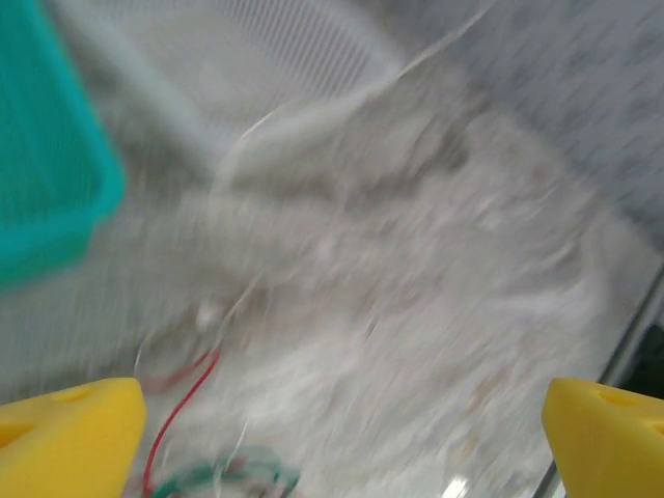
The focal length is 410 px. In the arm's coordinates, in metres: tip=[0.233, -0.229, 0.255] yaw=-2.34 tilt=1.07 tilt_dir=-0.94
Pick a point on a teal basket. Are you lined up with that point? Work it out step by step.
Teal basket: pixel (60, 173)
Going straight down, the gripper lands at: (242, 484)
Offset right in the picture ≈ -0.187 m
Offset up in the picture ≈ 0.227 m
Picture right, in the arm's axes = (cos(yaw), sin(yaw)) = (cos(-2.34), sin(-2.34)) = (-0.696, -0.718)
Picture up, in the arm's axes = (-sin(yaw), cos(yaw)) = (0.718, -0.696)
Move = offset right × picture right + offset up × picture up = -0.187 × (-0.696, -0.718) + 0.227 × (0.718, -0.696) = (0.293, -0.024) m
New position = tip + move = (0.233, -0.229) + (0.293, -0.024) = (0.526, -0.253) m
Length of the move = √(0.293² + (-0.024)²) = 0.294 m
Lined up (within 0.02 m)? 0.294 ≥ 0.02, so no
